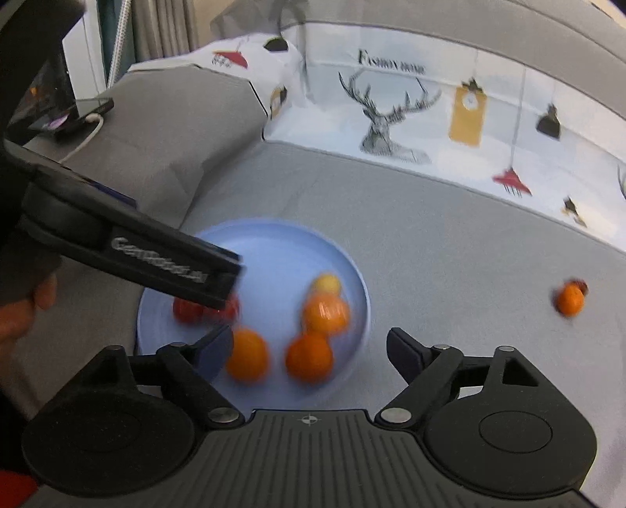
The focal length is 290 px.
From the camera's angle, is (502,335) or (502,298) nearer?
(502,335)

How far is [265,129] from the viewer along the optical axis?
467mm

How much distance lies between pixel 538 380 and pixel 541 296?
0.277m

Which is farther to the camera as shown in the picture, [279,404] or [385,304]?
[385,304]

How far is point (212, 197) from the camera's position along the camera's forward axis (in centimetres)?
37.1

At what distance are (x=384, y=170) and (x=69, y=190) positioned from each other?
0.417 metres

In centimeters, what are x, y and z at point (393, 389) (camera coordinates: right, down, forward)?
(6.4, 10.0, 20.8)

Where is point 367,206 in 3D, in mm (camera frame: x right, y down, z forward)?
(71, -70, 364)

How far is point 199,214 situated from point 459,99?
0.481 m

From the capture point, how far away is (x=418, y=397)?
64mm

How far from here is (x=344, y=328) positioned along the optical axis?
22.2 centimetres

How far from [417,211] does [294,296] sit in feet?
0.677

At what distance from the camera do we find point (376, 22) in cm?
39.7

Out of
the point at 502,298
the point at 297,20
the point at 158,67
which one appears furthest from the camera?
the point at 297,20

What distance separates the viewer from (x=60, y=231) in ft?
0.269

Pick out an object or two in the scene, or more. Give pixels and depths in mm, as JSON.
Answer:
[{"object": "orange", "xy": [247, 355], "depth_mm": 201}]

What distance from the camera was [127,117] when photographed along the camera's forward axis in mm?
246

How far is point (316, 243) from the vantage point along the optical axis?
0.943 feet
